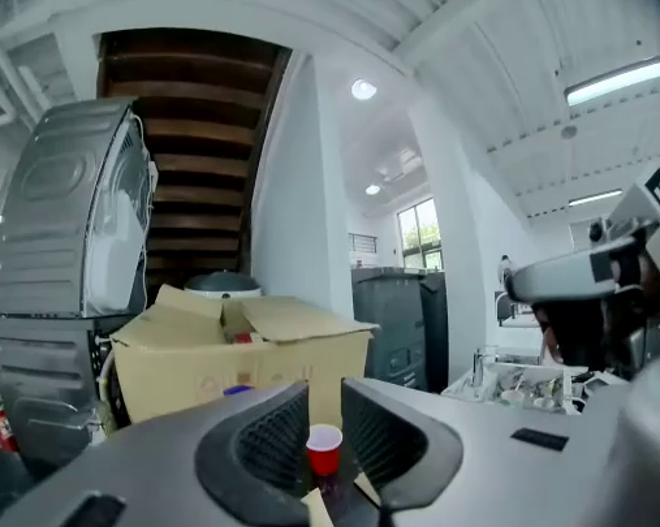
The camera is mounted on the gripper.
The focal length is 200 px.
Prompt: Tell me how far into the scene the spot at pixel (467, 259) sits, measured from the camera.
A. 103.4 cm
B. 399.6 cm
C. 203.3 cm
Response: A

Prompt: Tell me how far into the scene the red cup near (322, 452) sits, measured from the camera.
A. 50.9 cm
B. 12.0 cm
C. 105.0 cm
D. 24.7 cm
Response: D

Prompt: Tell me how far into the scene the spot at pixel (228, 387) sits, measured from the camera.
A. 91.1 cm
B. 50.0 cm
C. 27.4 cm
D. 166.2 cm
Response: C

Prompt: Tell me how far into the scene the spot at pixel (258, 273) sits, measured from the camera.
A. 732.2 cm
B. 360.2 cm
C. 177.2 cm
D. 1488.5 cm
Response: C

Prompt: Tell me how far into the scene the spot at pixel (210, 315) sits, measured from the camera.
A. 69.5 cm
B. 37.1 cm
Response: A

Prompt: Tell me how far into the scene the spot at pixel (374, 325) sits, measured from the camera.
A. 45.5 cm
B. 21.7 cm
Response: A

